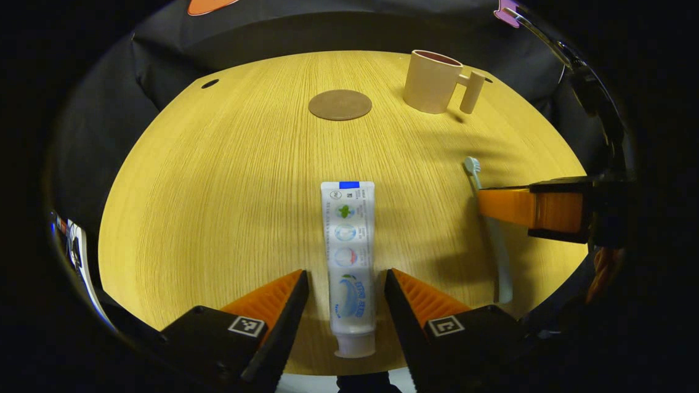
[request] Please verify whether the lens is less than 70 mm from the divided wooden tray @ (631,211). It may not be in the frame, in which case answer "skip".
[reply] skip
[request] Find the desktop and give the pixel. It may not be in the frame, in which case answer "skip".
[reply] (215,204)
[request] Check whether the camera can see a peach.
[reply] No.
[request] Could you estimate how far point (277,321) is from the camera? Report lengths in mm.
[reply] 77
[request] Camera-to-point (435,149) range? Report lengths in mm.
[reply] 213
